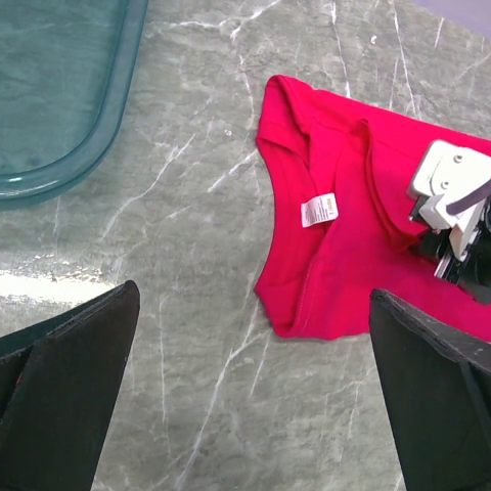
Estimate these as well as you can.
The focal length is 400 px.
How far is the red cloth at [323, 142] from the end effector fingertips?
approximately 31 cm

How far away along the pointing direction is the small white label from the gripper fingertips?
approximately 19 cm

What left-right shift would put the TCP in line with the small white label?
right: 5 cm

